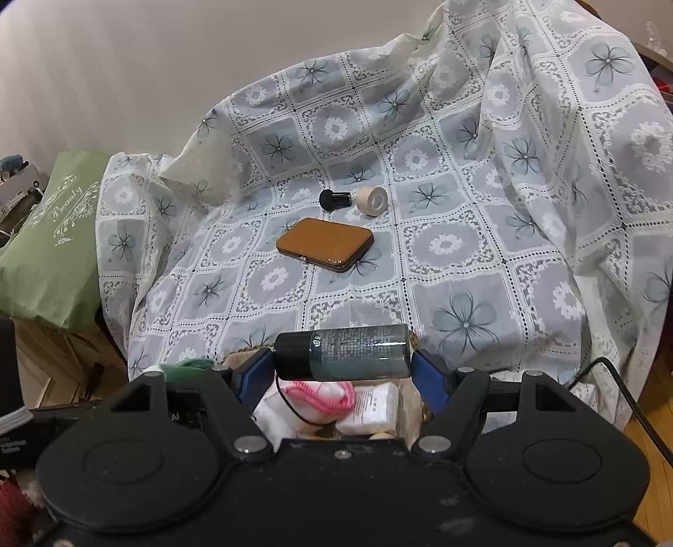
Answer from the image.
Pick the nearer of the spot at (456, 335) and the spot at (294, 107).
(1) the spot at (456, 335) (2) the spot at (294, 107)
1
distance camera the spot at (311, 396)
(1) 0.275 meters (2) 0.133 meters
1
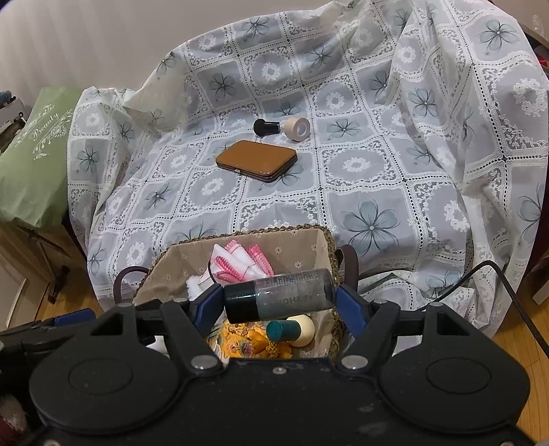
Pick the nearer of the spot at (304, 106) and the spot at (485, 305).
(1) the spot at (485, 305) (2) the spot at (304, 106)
1
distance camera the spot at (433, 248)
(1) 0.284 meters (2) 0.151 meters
1
